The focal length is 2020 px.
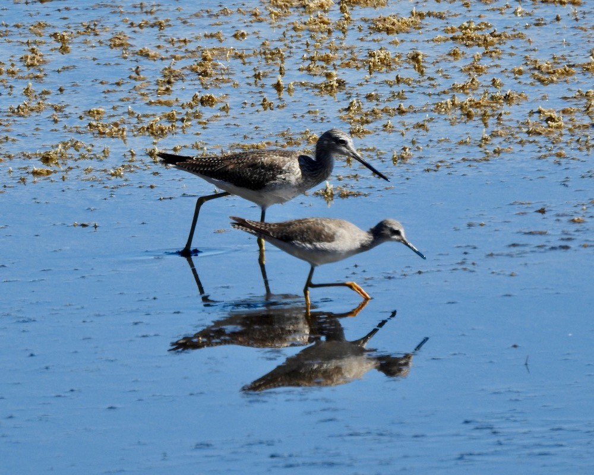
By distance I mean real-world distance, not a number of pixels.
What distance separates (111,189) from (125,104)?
5817 mm

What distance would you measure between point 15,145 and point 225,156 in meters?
6.36

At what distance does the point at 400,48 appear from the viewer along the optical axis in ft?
109

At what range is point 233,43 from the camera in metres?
35.0

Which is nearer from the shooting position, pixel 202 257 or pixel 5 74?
pixel 202 257

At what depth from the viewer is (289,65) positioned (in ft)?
107

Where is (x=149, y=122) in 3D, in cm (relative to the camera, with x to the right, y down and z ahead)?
(-204, -160, 2811)

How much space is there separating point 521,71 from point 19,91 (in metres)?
7.85

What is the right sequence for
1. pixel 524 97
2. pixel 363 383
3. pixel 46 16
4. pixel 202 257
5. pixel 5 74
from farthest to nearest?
pixel 46 16
pixel 5 74
pixel 524 97
pixel 202 257
pixel 363 383

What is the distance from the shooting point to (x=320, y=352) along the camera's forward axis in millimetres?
16141

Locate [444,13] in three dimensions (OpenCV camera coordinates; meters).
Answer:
(2.66, -4.04, 36.47)

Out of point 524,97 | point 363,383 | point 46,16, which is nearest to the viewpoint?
point 363,383

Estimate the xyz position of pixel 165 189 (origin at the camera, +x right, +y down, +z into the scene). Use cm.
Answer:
(-159, -58, 2452)

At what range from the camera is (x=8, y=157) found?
1049 inches

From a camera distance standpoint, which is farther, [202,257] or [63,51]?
[63,51]

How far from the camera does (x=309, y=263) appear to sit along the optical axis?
20.2m

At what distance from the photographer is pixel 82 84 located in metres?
32.2

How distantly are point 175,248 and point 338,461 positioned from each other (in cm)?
867

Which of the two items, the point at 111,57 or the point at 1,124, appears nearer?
the point at 1,124

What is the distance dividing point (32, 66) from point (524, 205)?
47.2 ft

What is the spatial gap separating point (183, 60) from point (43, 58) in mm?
2722

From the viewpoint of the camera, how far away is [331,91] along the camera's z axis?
30.0 meters

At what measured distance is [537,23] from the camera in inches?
1369
